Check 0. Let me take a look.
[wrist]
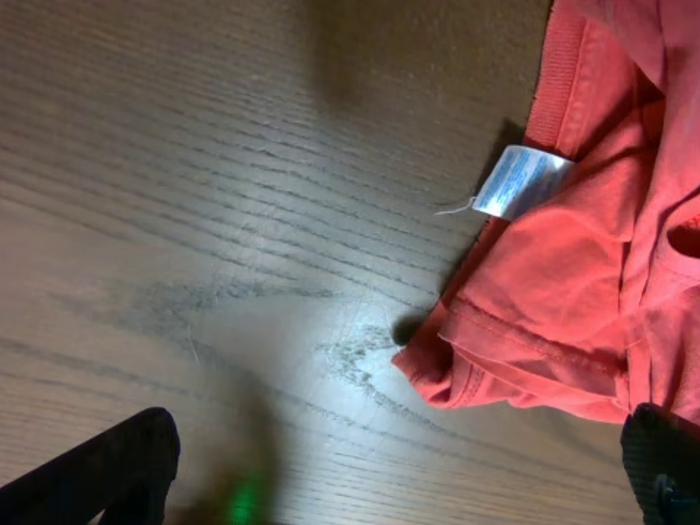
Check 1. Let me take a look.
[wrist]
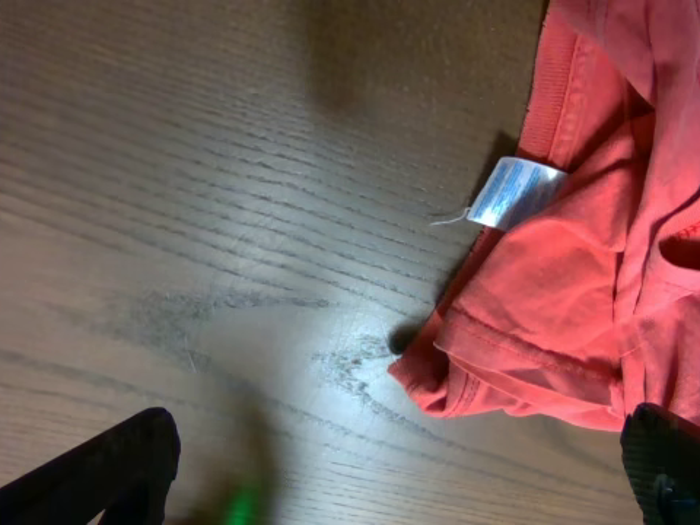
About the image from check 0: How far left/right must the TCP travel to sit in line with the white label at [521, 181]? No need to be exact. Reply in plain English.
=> Roughly 5 cm right.
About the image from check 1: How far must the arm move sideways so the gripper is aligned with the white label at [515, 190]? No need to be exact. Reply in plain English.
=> 5 cm right, approximately.
